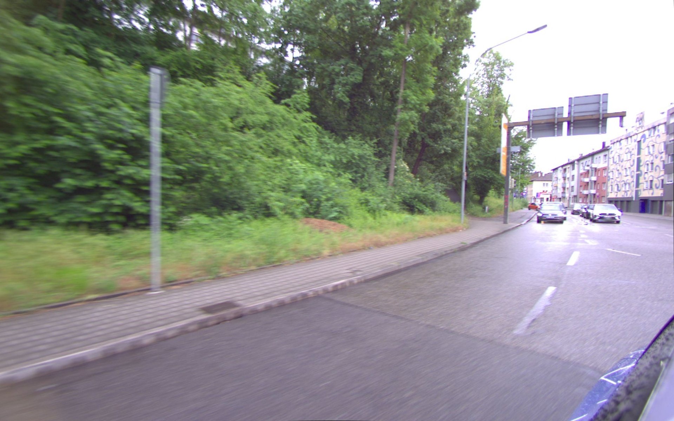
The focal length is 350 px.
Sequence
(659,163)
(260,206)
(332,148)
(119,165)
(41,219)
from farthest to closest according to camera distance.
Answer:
(659,163)
(332,148)
(260,206)
(119,165)
(41,219)

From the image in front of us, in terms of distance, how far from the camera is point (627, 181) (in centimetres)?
6546

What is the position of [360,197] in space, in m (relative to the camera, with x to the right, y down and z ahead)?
(1.30, -0.41, 16.09)

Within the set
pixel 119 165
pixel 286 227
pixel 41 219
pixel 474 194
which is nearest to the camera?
pixel 41 219

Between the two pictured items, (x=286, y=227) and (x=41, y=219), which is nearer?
(x=41, y=219)

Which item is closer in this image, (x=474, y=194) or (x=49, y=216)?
(x=49, y=216)

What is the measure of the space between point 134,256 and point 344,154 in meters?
12.7

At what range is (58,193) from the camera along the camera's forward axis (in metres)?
6.94

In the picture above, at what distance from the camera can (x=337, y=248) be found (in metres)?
8.58

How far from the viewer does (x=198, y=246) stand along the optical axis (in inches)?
292

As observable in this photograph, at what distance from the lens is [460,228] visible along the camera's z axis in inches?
638

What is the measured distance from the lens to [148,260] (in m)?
6.34

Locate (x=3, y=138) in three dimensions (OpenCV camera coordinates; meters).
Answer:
(-5.91, -1.18, 6.26)

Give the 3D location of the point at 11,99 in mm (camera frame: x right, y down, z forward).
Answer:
(-5861, -1890, 6369)

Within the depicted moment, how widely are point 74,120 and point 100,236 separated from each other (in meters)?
2.30

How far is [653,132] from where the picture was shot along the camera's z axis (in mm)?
57394

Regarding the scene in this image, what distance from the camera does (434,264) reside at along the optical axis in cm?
860

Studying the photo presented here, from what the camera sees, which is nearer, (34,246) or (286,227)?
(34,246)

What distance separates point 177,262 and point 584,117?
23.7 meters

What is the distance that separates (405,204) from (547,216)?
1406 centimetres

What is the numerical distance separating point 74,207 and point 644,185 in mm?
77936

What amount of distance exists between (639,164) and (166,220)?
7863 centimetres

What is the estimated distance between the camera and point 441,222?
15.2 m
